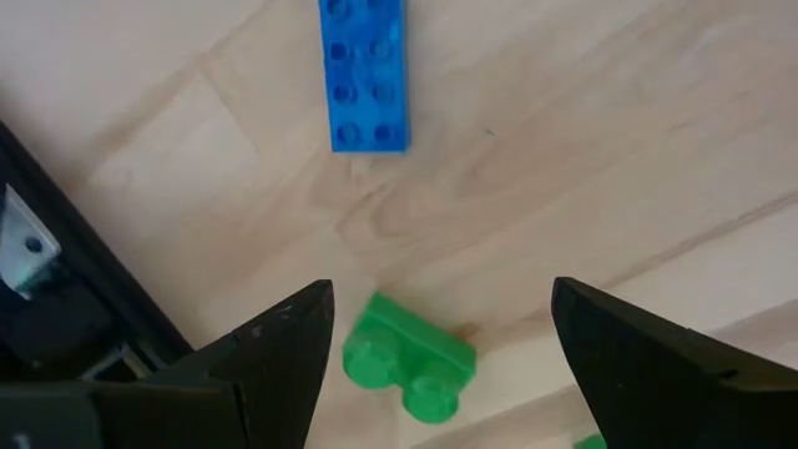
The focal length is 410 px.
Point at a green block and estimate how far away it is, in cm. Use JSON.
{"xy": [405, 366], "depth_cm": 19.5}
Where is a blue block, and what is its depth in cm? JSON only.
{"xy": [363, 75], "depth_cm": 15.9}
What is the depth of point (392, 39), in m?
0.153
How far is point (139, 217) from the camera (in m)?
0.218
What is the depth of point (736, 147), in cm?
16.7
